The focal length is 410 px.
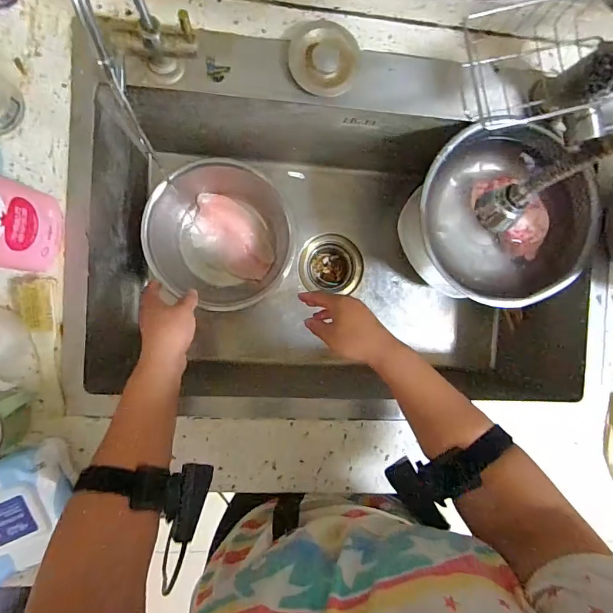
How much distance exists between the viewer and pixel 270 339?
67.6 cm

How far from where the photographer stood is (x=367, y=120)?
53.1 centimetres

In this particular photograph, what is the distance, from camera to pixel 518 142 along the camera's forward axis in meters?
0.52

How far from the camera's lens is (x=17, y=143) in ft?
1.46

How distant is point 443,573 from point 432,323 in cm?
48.4

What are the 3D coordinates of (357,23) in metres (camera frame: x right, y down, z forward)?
(0.062, -0.341, 0.493)

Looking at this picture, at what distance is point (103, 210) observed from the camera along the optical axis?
0.49 meters

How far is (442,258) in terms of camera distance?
1.885 feet

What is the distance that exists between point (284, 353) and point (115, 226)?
0.31 m

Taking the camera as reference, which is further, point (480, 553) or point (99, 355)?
point (99, 355)

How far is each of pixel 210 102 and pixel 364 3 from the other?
0.21m

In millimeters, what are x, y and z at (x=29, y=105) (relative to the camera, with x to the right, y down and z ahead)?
(-304, -221, 449)

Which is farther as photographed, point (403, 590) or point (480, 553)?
point (480, 553)

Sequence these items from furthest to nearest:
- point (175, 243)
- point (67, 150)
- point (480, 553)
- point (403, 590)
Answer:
point (175, 243) > point (67, 150) > point (480, 553) > point (403, 590)

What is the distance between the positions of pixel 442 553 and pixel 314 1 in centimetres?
57.3

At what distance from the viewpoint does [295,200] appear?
2.272ft

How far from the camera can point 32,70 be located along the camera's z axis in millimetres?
452

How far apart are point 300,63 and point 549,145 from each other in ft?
1.04

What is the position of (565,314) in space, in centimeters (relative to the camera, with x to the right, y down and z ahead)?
(36.7, 1.1, 57.9)

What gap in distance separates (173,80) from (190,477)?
43.5cm

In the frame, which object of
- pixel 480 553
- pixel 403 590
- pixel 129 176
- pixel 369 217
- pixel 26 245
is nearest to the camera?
pixel 403 590

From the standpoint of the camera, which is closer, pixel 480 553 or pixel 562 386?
pixel 480 553

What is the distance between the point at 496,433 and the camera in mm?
376
